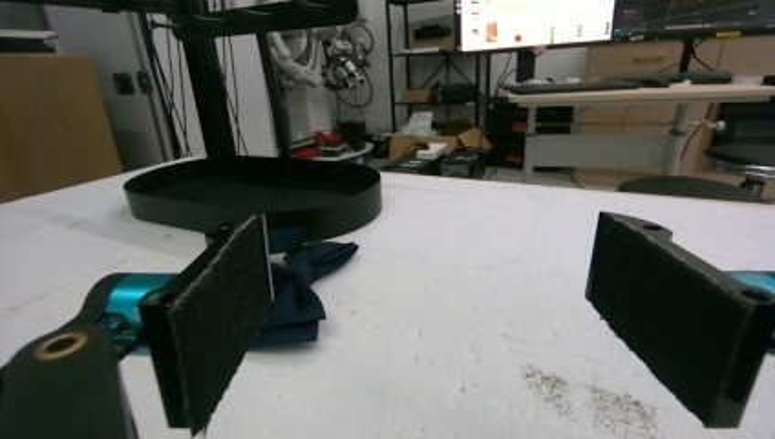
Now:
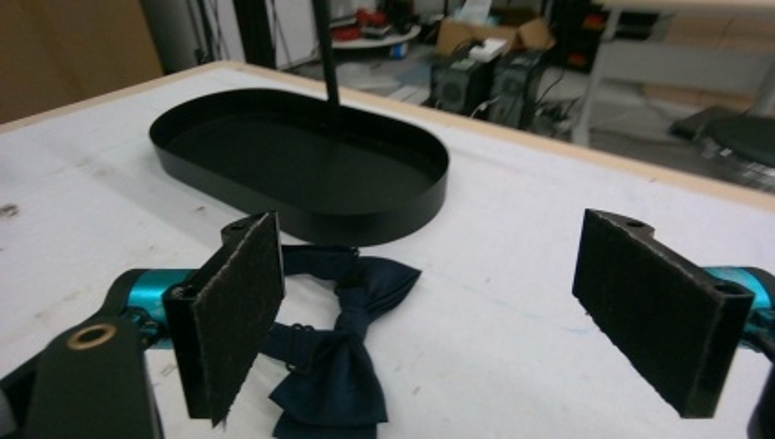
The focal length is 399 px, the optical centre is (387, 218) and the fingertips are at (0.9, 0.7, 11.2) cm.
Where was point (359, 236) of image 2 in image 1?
[309, 233]
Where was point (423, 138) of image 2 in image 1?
[361, 172]
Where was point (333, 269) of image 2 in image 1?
[283, 243]
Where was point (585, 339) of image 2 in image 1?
[494, 272]
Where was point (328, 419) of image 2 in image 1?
[273, 321]
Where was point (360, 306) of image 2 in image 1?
[305, 260]
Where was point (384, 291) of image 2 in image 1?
[326, 252]
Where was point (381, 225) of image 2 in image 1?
[326, 224]
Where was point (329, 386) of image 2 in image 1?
[276, 305]
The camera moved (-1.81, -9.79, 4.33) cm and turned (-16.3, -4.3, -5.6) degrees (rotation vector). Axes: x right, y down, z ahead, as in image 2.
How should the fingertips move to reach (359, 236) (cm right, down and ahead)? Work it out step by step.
Same point in image 1: (309, 233)
Lens distortion: small
Without the rotation = (309, 233) rotated by (16.3, 4.3, 5.6) degrees = (342, 112)
Disparity in y = 112 - 236 = -124 px
Pixels from centre = 112 - 218 = -106 px
Depth = (focal length * move down - pixels from centre * move ahead) / disparity = (399 * (-9.79) - (-106) * 4.33) / (-124) = (-3906.21 - (-458.98)) / (-124) = -3447.23 / (-124) = 27.8 cm
Right of the camera = (x - centre x) * depth / focal length = (359 - 387) * 27.8 / 399 = -2.0 cm
Down from the camera = (y - centre y) * depth / focal length = (236 - 218) * 27.8 / 399 = 1.3 cm
Offset = (right, down, depth) - fingertips = (-2.0, 1.3, 27.8) - (0.9, 0.7, 11.2) = (-2.9, 0.6, 16.6) cm
Between the fingers? no
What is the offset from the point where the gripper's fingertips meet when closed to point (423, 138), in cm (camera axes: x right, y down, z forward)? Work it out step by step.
Same point in image 1: (361, 172)
Lens distortion: small
Without the rotation = (361, 172) rotated by (16.3, 4.3, 5.6) degrees = (401, 49)
Disparity in y = 49 - 138 = -89 px
Pixels from centre = 49 - 218 = -169 px
Depth = (focal length * move down - pixels from centre * move ahead) / disparity = (399 * (-9.79) - (-169) * 4.33) / (-89) = (-3906.21 - (-731.77)) / (-89) = -3174.44 / (-89) = 35.7 cm
Right of the camera = (x - centre x) * depth / focal length = (423 - 387) * 35.7 / 399 = 3.2 cm
Down from the camera = (y - centre y) * depth / focal length = (138 - 218) * 35.7 / 399 = -7.2 cm
Offset = (right, down, depth) - fingertips = (3.2, -7.2, 35.7) - (0.9, 0.7, 11.2) = (2.3, -7.9, 24.5) cm
Between the fingers? no
